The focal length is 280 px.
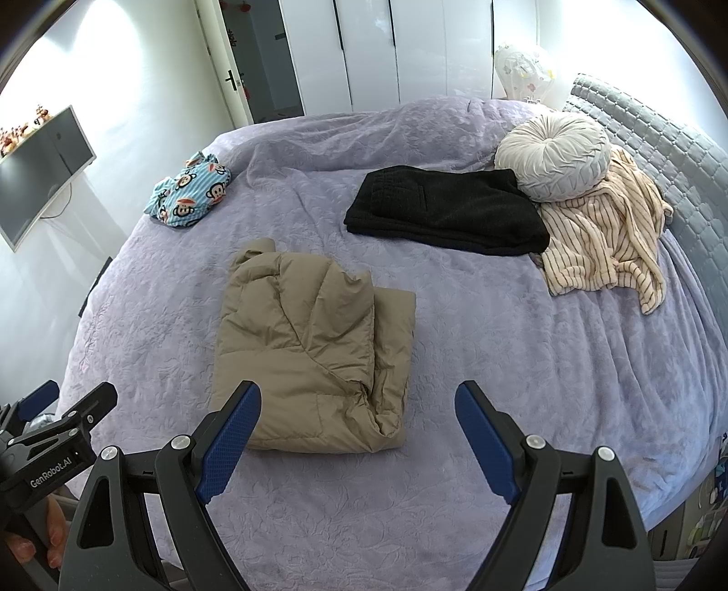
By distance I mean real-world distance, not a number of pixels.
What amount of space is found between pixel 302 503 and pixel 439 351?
0.32m

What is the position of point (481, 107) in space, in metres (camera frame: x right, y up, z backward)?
(0.430, 0.670, -0.692)

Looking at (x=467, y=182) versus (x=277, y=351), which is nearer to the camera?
(x=277, y=351)

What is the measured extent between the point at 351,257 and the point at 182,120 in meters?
2.09

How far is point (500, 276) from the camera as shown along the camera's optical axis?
52.0 cm

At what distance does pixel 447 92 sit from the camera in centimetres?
140.6

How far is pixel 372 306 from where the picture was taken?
0.957 ft

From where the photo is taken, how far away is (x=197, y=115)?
1623 mm

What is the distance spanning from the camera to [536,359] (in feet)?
1.32

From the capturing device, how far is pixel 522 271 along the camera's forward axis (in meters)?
0.52

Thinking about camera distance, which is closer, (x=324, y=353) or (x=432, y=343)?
(x=324, y=353)

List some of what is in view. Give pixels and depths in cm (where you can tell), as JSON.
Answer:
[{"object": "striped cream garment", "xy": [605, 227]}, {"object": "tan puffer jacket", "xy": [309, 345], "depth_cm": 27.8}, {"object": "round pleated cushion", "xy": [552, 154], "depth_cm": 49.2}]

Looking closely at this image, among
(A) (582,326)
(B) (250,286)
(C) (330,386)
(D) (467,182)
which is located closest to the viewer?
(C) (330,386)

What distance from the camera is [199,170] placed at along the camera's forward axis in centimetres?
68.6

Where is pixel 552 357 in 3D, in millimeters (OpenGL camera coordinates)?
(354, -95, -396)

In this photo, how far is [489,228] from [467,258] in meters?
0.09

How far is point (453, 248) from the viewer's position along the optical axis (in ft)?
1.88

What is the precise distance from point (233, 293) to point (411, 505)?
1.258 feet
